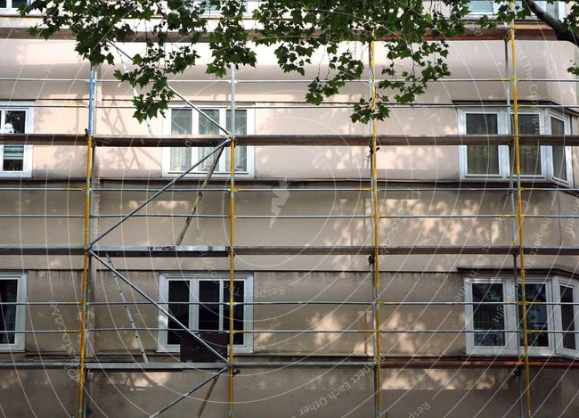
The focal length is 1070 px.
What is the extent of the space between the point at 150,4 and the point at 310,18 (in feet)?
8.24

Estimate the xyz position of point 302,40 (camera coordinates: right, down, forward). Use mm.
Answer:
(212, -2767, 17661)

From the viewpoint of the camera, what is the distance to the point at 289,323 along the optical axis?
17.9 m

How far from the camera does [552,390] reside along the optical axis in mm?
17653

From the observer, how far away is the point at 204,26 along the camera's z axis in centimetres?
1707

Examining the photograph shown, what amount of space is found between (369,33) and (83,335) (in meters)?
6.56

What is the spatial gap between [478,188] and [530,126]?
5.83 ft

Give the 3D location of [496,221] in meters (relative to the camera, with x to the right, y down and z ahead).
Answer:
(3.54, 0.21, 18.36)

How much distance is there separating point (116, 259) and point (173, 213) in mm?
1248

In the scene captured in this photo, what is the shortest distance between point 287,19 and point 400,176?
10.8ft

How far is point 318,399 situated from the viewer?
17550 millimetres

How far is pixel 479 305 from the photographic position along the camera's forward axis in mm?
18305

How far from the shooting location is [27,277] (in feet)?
59.5

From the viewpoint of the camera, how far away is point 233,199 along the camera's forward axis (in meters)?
17.9

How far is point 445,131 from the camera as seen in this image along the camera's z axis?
61.9ft

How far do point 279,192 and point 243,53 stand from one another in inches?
106

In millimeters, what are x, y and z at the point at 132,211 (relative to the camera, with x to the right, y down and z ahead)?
(-2589, 44, 17617)

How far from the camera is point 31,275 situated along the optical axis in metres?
18.1
